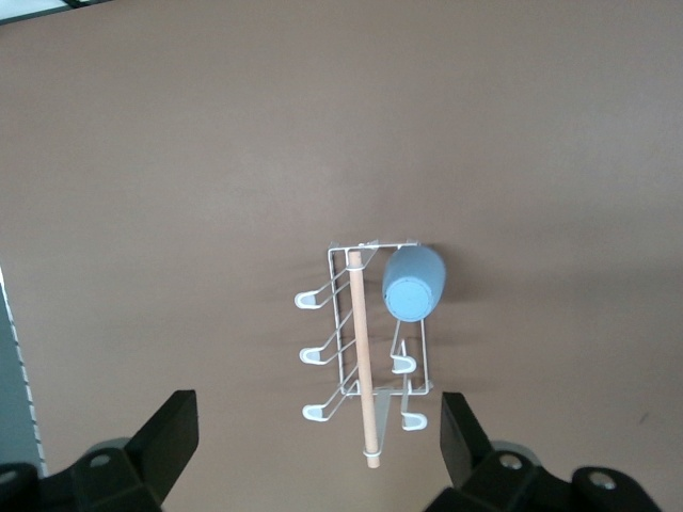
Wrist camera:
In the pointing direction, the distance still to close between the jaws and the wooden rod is 27.9 centimetres.
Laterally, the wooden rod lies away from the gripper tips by 2.0 centimetres to the right.
